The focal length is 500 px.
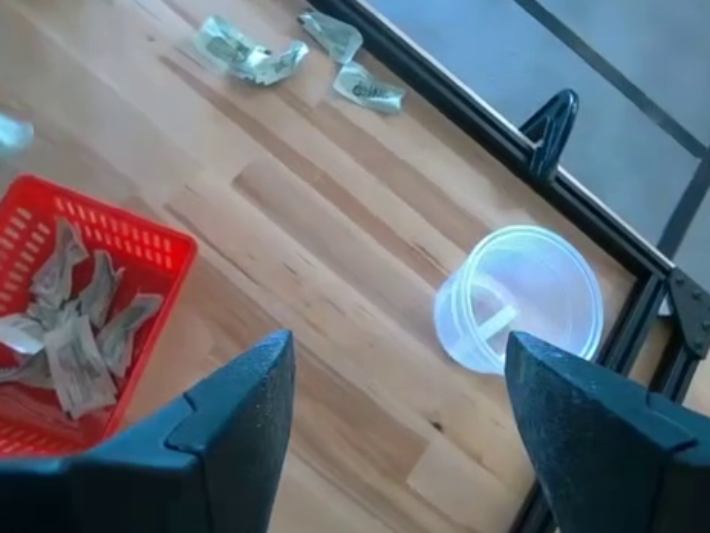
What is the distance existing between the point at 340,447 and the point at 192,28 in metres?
0.358

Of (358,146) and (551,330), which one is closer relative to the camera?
(551,330)

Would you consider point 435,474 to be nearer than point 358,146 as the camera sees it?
Yes

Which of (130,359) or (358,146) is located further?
(358,146)

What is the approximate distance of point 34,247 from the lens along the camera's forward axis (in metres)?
0.329

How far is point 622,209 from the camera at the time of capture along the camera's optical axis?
1662 mm

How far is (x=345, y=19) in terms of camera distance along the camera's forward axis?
44.8cm

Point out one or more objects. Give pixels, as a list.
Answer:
- clear cup (521, 299)

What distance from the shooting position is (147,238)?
12.63 inches

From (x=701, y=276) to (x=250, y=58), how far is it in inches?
71.12

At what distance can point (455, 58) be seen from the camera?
1635 mm

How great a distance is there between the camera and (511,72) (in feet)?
5.523

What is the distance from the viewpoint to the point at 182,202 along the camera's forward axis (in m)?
0.377

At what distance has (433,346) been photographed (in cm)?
40.0

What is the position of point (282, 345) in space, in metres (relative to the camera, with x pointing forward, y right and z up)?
(0.098, -0.014, -0.015)

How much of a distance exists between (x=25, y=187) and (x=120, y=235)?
59 millimetres

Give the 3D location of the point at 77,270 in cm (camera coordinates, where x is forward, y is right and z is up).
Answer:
(34.0, -18.9, -0.3)

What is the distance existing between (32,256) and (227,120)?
0.568ft
